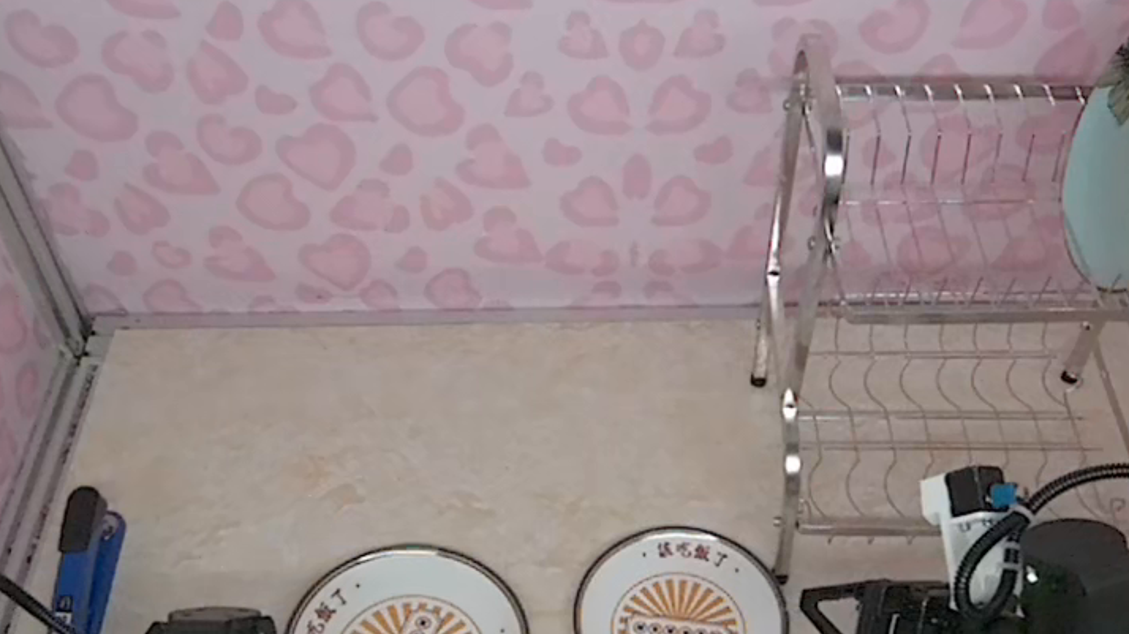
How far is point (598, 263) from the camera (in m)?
1.223
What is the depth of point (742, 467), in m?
1.102
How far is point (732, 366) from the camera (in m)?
1.191
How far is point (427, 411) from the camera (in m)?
1.154
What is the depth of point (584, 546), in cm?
104.9
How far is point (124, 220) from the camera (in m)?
1.174
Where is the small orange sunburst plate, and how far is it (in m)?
(687, 618), 0.998 m
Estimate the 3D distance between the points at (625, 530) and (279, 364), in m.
0.413
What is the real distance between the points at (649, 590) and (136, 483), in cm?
49.0
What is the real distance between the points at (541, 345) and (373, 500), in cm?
24.3
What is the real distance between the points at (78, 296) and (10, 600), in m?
0.533
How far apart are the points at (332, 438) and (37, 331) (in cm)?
34.9
